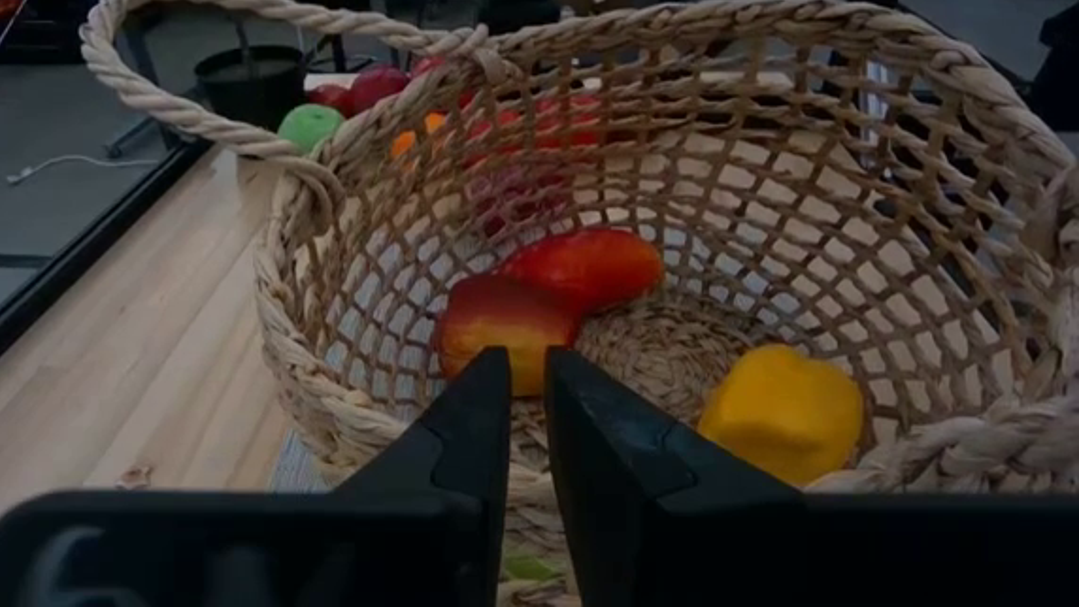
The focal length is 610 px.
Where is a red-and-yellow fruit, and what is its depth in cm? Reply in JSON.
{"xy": [591, 264], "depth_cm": 32.4}
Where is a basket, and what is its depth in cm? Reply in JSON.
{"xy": [825, 157], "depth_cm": 29.7}
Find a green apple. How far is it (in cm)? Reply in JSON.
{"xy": [310, 125], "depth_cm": 61.4}
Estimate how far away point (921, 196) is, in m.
0.263
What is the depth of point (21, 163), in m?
2.797
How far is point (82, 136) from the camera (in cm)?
302.5
